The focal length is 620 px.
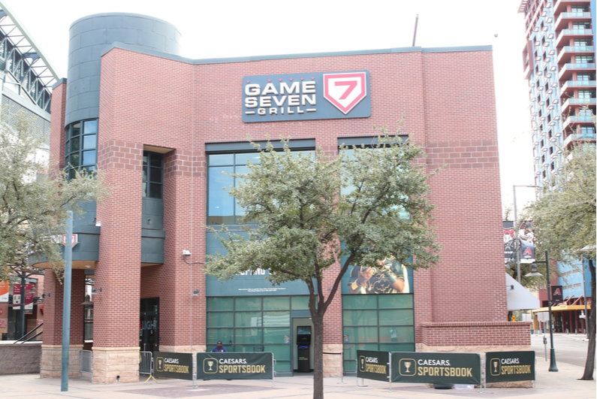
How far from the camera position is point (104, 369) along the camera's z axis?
22453mm

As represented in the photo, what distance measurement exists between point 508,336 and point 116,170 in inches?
608

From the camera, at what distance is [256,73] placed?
84.5 feet

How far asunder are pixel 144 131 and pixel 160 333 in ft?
26.3

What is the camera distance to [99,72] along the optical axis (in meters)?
26.2

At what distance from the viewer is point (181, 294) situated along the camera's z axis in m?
24.3

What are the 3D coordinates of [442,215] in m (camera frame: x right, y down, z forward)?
(5.62, 0.62, 24.33)

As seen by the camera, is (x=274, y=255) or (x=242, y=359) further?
(x=242, y=359)

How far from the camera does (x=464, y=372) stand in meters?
18.3

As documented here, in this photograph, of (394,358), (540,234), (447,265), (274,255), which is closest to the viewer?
(274,255)

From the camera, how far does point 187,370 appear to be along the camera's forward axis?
67.6 ft

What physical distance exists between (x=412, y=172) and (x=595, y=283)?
10698 millimetres

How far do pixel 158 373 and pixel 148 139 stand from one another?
891 cm

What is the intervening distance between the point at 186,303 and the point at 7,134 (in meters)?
9.68

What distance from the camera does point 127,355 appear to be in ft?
74.9

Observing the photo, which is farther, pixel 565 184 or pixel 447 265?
pixel 447 265

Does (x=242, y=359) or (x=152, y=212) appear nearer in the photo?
(x=242, y=359)

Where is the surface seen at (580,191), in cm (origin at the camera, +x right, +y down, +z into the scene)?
(775, -23, 1712)

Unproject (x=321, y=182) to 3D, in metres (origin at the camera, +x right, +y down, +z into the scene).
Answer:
(0.59, -0.42, 15.85)

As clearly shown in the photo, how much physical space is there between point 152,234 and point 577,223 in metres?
15.5

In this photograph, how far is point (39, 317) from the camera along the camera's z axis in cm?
5722

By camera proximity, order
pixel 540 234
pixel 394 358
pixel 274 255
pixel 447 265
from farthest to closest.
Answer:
pixel 540 234 > pixel 447 265 > pixel 394 358 > pixel 274 255

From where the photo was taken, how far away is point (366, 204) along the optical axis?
16.2 m
